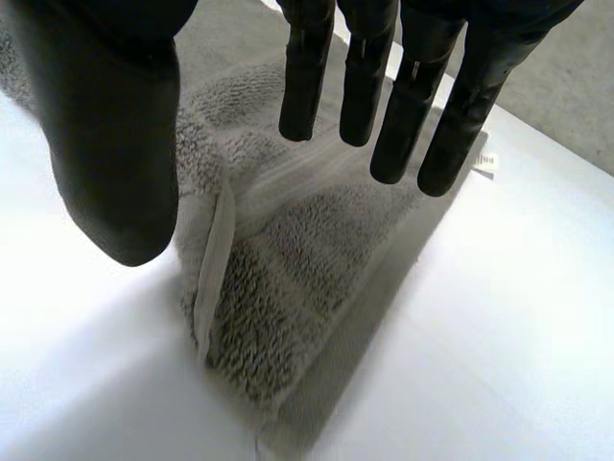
How far from the camera would you say the spot at column 84, row 279 is? In centimetres, please. Reply in plain English.
=> Its depth is about 16.7 centimetres.
Checking: how far is the spot at column 447, row 349 from my camera right now? In centimetres, please. Reply in plain English.
=> 20.0 centimetres or so.
Distance from camera: which is greater, the spot at column 68, row 262 or the spot at column 202, row 441? Reply in plain English.
=> Probably the spot at column 68, row 262.
nearer the camera? the spot at column 131, row 440 or the spot at column 521, row 440
Reply in plain English.
=> The nearer one is the spot at column 131, row 440.
the depth at the spot at column 419, row 376? In centimetres, please. Reply in plain English.
=> The depth is 18.6 centimetres.
